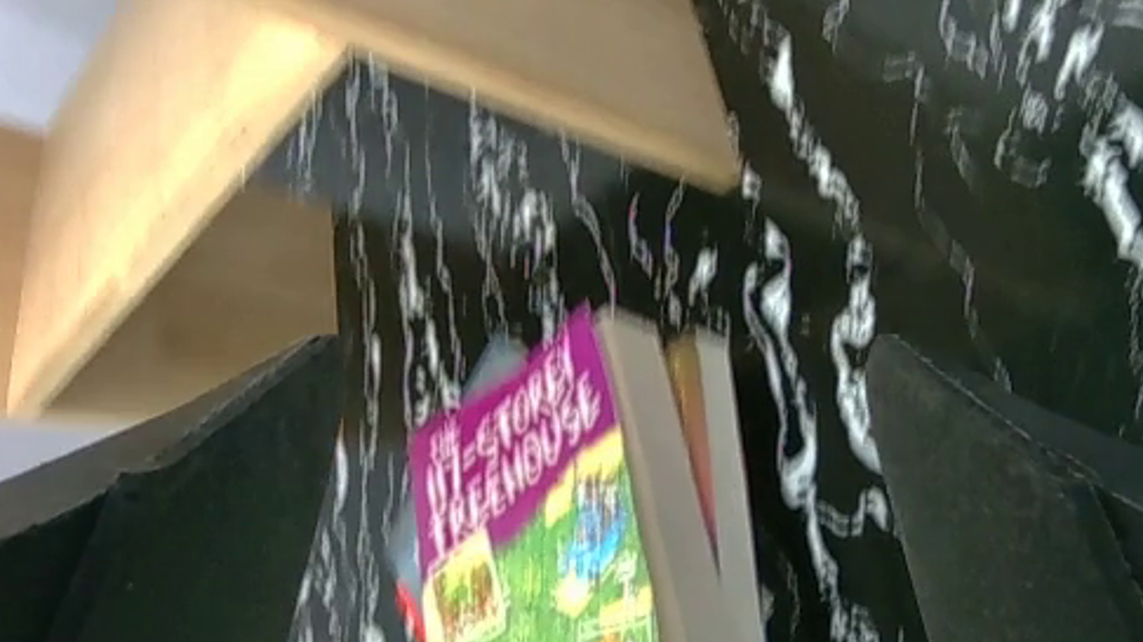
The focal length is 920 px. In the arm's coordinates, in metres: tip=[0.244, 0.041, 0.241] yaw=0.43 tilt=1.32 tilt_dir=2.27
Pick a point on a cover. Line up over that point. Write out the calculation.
Cover: pixel (539, 619)
Spot straight below the gripper: (1124, 444)
Gap right in the picture ≈ -0.179 m
Gap up in the picture ≈ -0.055 m
Picture right, in the arm's axes = (cos(yaw), sin(yaw)) = (cos(0.43), sin(0.43)) = (0.909, 0.417)
Picture up, in the arm's axes = (-sin(yaw), cos(yaw)) = (-0.417, 0.909)
Move = gap right * picture right + gap up * picture up = -0.179 * (0.909, 0.417) + (-0.055) * (-0.417, 0.909) = (-0.140, -0.125) m
New position = tip + move = (0.244, 0.041) + (-0.140, -0.125) = (0.104, -0.084) m
Length of the move = sqrt((-0.140)^2 + (-0.125)^2) = 0.188 m
Lined up before the move (within 0.02 m)? 0.188 >= 0.02, so no
